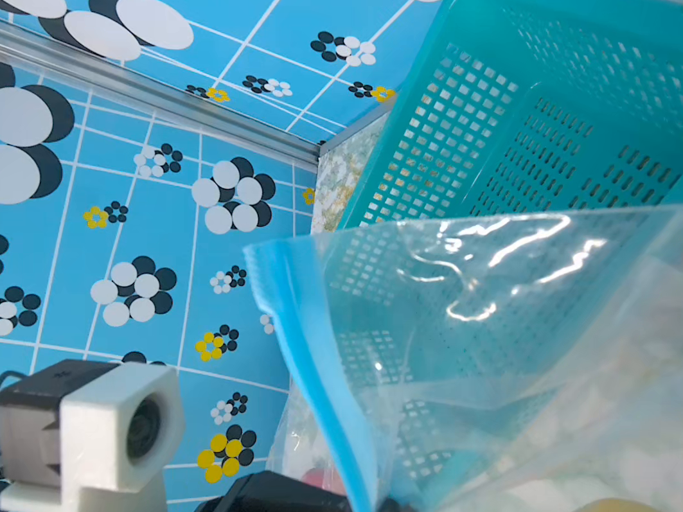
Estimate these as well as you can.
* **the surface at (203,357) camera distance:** 0.722 m
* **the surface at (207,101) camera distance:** 0.709 m
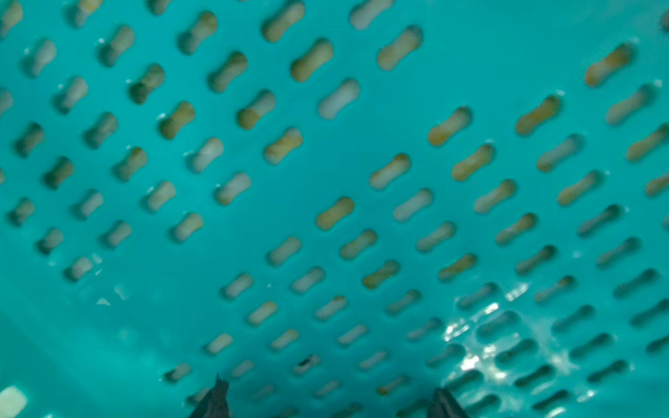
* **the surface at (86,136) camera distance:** 0.089 m
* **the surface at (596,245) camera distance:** 0.093 m
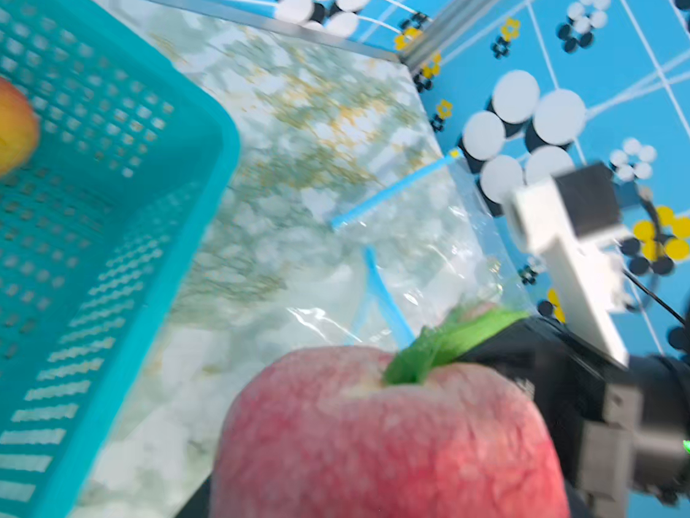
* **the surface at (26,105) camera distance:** 0.270 m
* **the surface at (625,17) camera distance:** 0.532 m
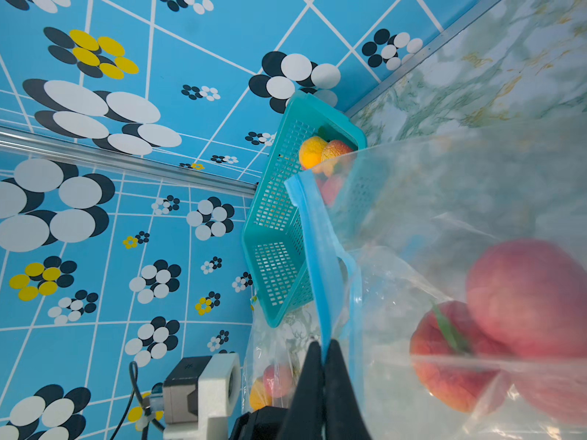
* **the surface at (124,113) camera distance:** 0.531 m
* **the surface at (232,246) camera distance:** 0.824 m
